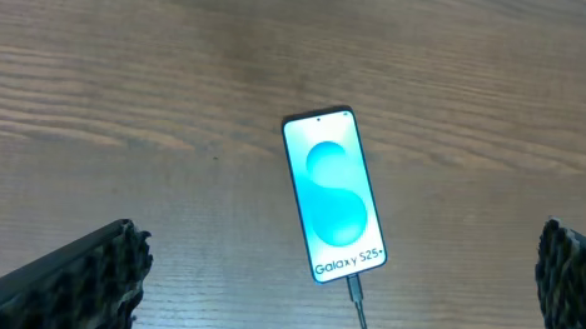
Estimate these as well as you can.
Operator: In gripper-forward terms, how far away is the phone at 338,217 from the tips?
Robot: 23.5 centimeters
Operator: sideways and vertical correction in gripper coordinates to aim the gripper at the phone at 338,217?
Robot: 0.7 centimeters left, 19.7 centimeters down
